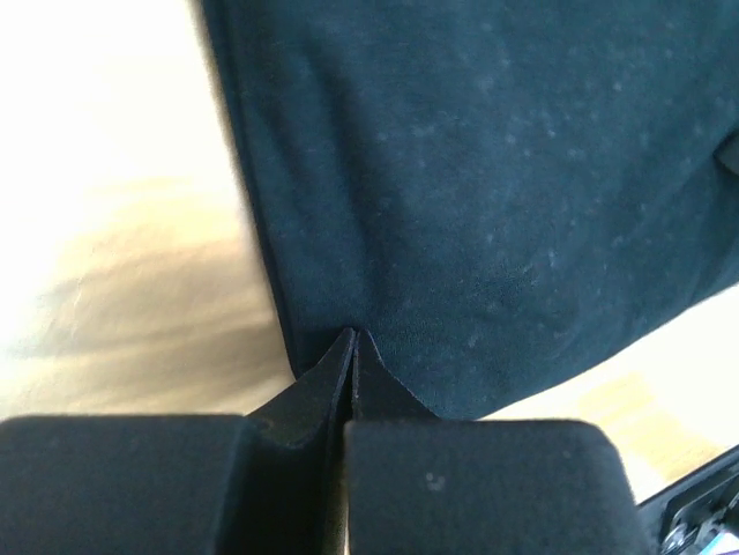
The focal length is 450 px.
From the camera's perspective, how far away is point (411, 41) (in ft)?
0.40

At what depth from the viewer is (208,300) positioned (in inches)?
4.99

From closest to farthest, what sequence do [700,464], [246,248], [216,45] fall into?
[216,45]
[246,248]
[700,464]

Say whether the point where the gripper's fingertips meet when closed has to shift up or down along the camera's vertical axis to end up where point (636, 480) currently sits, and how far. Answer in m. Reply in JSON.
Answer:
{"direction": "down", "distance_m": 0.120}

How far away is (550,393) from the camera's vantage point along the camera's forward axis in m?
0.22

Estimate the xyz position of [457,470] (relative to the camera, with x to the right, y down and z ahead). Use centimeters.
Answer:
(0.6, 1.3, 3.1)

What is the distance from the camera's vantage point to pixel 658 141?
0.616 feet

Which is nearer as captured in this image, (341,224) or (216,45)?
(216,45)

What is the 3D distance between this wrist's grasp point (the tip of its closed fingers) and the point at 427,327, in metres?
0.03

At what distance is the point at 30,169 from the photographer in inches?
3.85

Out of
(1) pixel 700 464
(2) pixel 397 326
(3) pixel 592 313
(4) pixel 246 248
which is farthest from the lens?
(1) pixel 700 464

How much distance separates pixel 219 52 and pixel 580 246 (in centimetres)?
15.2

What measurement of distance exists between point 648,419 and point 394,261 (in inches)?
9.34

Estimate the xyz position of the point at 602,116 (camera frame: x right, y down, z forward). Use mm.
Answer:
(87, -63, 169)

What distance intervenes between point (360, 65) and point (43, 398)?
0.396 ft

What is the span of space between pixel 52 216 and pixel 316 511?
0.09m

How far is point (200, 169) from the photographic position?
113 mm

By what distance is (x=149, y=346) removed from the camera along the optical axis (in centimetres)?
12.5

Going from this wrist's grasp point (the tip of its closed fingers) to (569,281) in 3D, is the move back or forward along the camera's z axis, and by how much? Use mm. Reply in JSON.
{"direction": "forward", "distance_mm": 40}

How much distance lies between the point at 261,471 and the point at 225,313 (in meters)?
0.10

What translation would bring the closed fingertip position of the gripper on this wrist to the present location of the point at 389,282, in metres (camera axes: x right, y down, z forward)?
(0.012, -0.019, 0.000)

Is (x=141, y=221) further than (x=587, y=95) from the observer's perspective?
No

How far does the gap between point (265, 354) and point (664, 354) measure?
0.24m

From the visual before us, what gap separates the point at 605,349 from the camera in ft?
0.73

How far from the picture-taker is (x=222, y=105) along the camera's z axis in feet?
0.36

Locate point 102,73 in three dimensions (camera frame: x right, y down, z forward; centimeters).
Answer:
(-5.9, -4.5, 9.7)

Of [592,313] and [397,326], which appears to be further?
[592,313]
